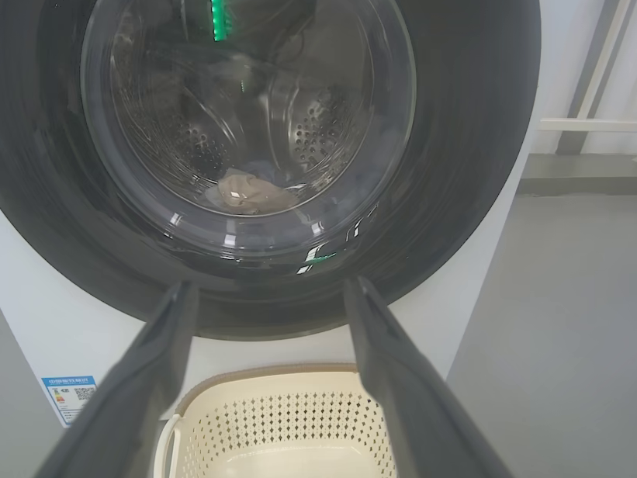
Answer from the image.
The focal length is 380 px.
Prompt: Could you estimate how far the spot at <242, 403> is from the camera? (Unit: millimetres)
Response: 508 millimeters

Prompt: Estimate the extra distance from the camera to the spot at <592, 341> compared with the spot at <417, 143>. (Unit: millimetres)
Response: 485 millimeters

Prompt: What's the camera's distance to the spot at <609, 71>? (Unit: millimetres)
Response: 1128 millimeters

